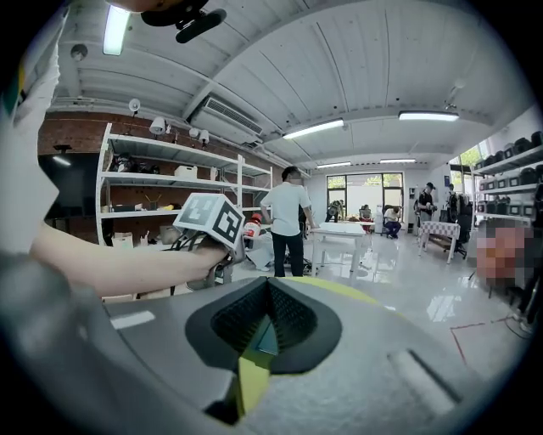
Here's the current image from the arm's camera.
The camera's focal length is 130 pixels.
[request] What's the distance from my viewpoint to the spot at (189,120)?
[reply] around 5.8 feet
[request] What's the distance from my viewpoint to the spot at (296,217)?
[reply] around 4.5 feet
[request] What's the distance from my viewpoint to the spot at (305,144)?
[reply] around 10.7 feet
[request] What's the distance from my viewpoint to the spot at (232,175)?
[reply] around 8.7 feet
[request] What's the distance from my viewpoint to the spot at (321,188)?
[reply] around 16.6 feet
